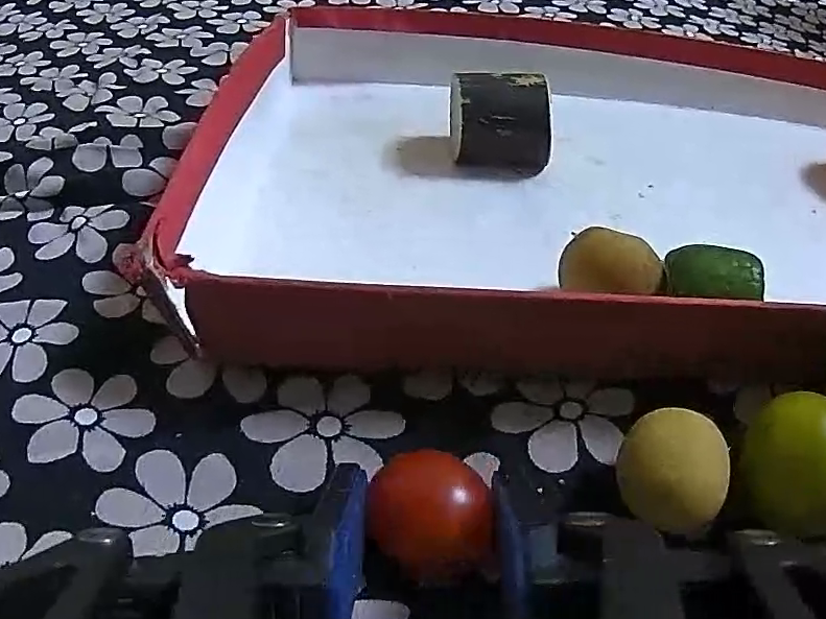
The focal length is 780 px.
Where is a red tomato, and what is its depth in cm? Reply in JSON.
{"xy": [432, 513], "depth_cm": 13.4}
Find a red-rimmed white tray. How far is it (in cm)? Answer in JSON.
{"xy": [624, 320], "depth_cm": 18.4}
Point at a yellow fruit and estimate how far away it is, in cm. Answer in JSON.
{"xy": [673, 470], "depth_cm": 16.5}
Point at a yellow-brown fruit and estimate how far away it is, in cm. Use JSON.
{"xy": [610, 261], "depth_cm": 20.9}
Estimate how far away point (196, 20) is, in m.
0.430
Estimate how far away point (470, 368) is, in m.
0.197
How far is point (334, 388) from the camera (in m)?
0.201
